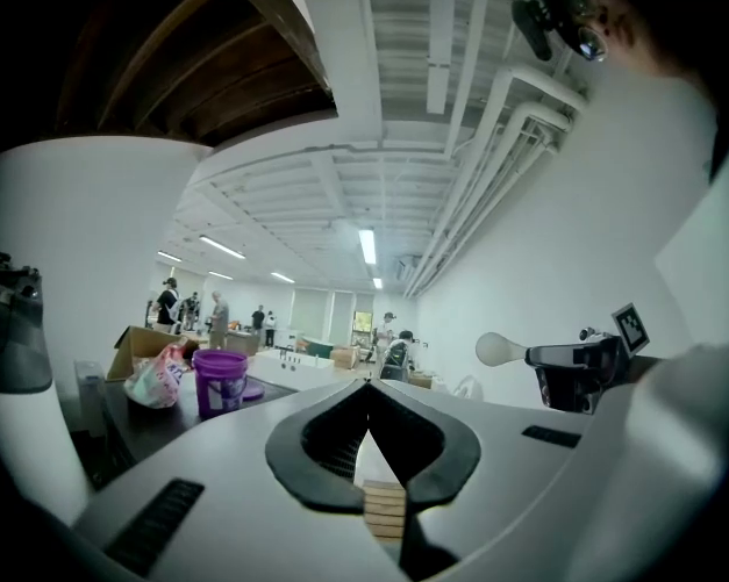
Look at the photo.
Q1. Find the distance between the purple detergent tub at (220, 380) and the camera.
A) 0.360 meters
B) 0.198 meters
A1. A

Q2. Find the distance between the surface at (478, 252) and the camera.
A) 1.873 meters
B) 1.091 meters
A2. A

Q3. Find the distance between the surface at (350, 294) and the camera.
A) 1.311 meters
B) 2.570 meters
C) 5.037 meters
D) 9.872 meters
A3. C

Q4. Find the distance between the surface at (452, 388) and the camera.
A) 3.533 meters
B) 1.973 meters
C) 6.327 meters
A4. B

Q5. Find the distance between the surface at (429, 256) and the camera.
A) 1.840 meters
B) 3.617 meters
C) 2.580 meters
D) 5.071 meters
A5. C

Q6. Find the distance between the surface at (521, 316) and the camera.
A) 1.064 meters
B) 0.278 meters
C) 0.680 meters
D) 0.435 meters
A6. A

